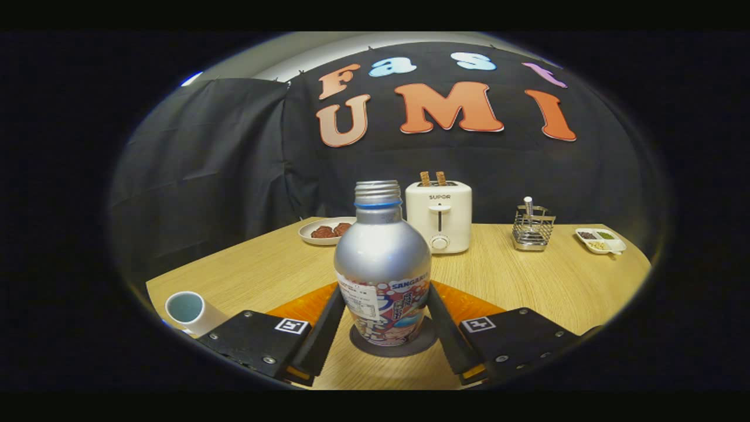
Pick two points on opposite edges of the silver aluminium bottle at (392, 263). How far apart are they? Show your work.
True size ≈ 5.9 cm
Edge pixels: (334, 263), (430, 263)
Size in pixels = 430 - 334 = 96 px
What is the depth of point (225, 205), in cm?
62.1
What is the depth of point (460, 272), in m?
0.290
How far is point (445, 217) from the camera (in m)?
0.332
